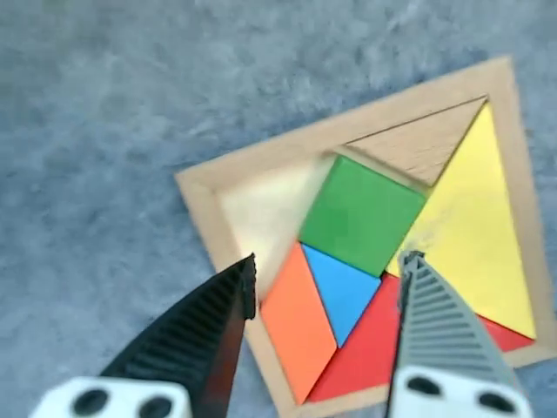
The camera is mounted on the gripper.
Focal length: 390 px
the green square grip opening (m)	0.034
